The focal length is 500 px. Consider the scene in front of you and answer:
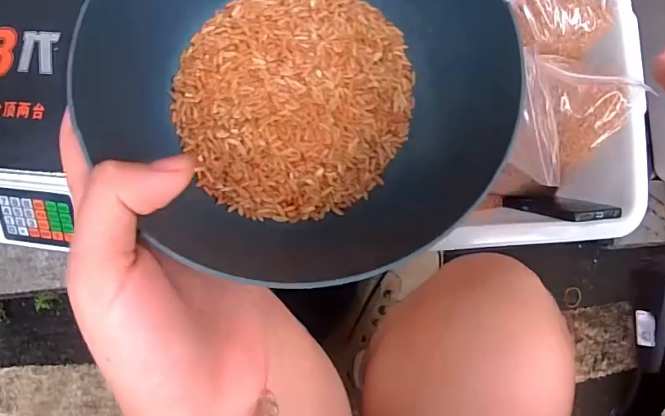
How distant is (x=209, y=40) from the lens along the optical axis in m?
0.21

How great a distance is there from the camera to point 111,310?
0.13m

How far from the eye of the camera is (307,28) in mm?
218

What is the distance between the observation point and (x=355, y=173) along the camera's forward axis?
0.22m

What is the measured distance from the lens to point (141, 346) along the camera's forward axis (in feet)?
0.42

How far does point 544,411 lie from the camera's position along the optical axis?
0.26 meters

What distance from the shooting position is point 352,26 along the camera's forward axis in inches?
8.77

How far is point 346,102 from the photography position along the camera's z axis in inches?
8.70

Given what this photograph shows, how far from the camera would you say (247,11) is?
21.6 cm
